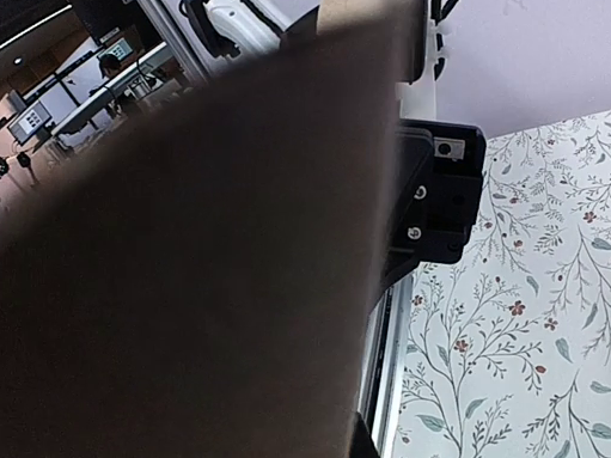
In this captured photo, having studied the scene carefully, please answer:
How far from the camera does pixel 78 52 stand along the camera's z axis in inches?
165.46

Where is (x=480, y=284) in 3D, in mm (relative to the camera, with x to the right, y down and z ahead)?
(212, 68, 464)

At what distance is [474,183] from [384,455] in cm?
32.4

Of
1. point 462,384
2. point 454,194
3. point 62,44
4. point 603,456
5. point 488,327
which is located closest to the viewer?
point 454,194

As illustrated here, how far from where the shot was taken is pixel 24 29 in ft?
11.766

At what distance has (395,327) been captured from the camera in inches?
19.14

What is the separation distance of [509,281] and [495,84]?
36.7 centimetres

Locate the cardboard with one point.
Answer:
(184, 293)

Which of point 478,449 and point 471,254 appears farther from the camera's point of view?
point 471,254

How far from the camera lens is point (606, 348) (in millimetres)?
319

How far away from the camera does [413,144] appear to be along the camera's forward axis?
16.7 cm

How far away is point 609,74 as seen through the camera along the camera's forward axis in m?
0.531

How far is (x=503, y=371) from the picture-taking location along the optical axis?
1.219 feet

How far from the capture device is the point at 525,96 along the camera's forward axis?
0.614 m

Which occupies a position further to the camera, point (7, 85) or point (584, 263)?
point (7, 85)

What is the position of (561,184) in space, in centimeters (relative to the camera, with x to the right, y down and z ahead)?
(36.0, -6.1, 49.5)

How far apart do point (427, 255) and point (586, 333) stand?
29.3 centimetres

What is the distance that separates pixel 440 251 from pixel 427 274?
13.61 inches
